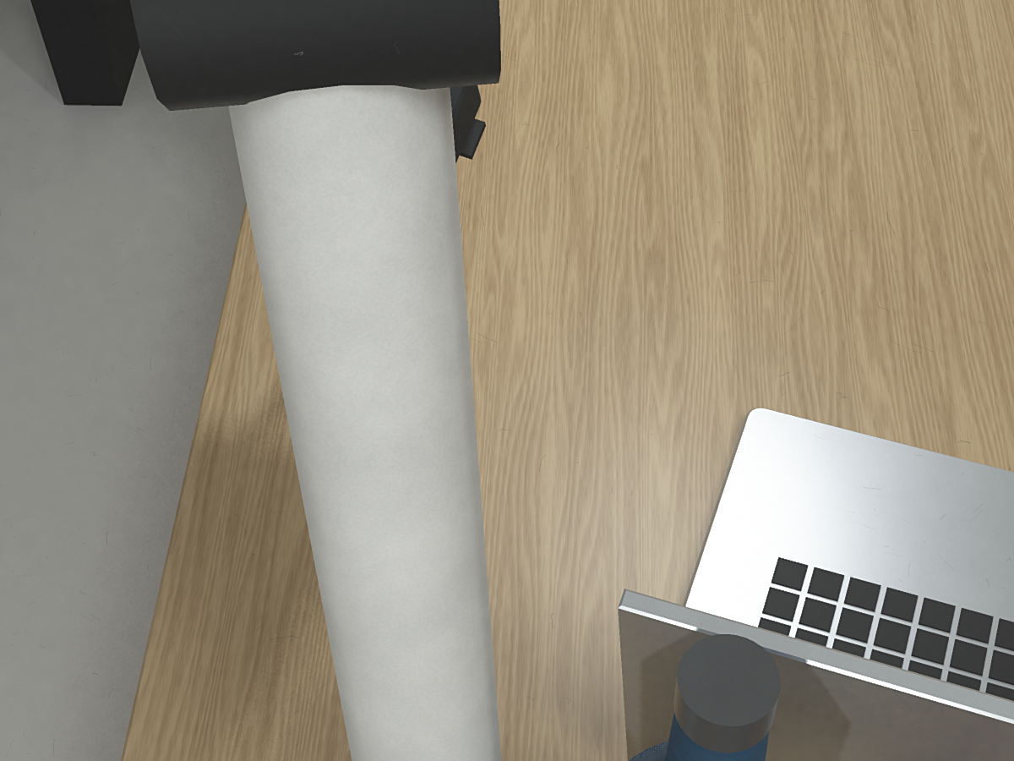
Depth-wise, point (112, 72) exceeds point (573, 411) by one thousand five hundred three millimetres.
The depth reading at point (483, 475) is eight hundred seventy-five millimetres.
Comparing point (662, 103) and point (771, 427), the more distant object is point (662, 103).
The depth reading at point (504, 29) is one thousand one hundred twenty millimetres.
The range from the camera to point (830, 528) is eight hundred thirty-three millimetres.
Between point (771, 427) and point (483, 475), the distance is one hundred sixty-two millimetres.
